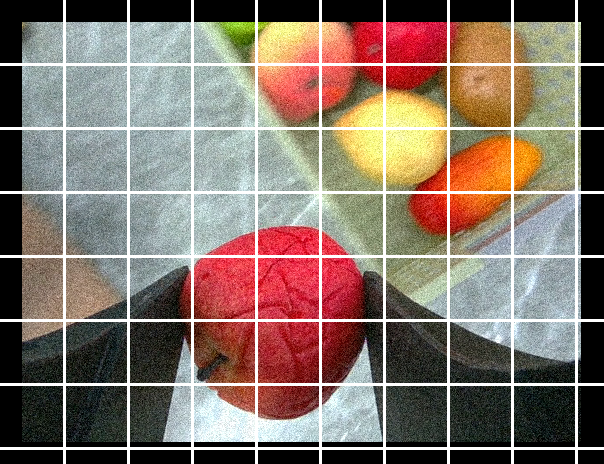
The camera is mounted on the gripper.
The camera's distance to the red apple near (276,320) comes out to 11.1 centimeters.
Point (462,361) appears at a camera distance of 6.3 centimeters.
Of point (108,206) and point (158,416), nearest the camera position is point (158,416).
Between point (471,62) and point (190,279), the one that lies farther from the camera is point (471,62).
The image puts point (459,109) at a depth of 29.6 centimeters.
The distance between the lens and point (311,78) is 27.2 centimeters.
